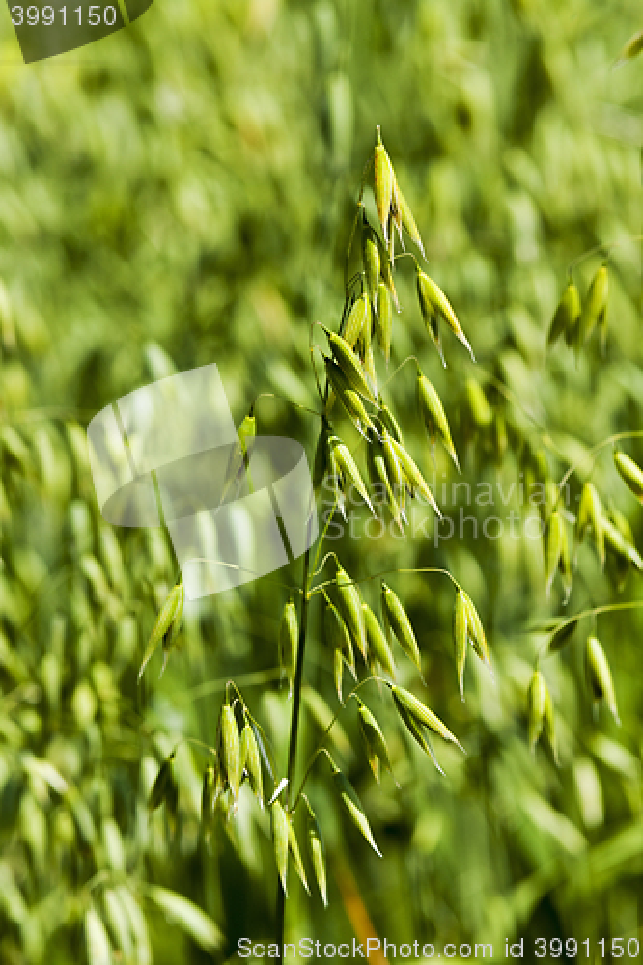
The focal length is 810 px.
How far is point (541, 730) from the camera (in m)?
0.21
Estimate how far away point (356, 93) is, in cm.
23.6
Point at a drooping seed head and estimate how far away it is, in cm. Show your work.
Position in the image: (383, 184)
Edges: (379, 130), (385, 240)
Apparent size = √((385 − 379)² + (240 − 130)²) = 110 px
Physical size ≈ 2.3 cm
Depth = focal length × physical size ÷ apparent size = 810 × 2.3 ÷ 110 = 16.9 cm
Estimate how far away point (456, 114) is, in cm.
24.1
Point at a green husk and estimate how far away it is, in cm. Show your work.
Position in the image: (435, 415)
Edges: (418, 371), (458, 469)
Apparent size = √((458 − 418)² + (469 − 371)²) = 106 px
Physical size ≈ 2.5 cm
Depth = focal length × physical size ÷ apparent size = 810 × 2.5 ÷ 106 = 19.1 cm
